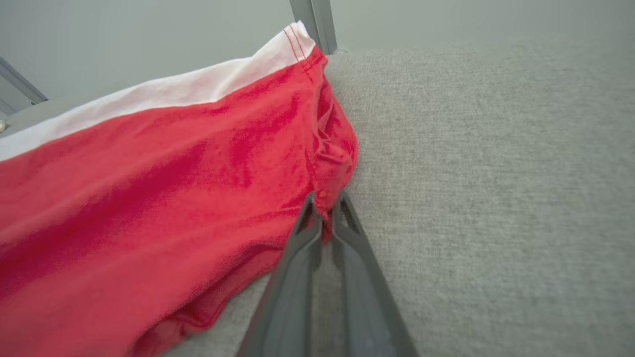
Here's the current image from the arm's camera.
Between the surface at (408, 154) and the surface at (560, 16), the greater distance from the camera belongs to the surface at (560, 16).
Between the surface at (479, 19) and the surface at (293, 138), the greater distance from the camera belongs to the surface at (479, 19).
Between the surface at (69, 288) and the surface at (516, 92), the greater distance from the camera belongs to the surface at (516, 92).
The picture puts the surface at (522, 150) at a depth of 4.2 inches.
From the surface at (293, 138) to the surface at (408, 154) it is 2.3 inches.
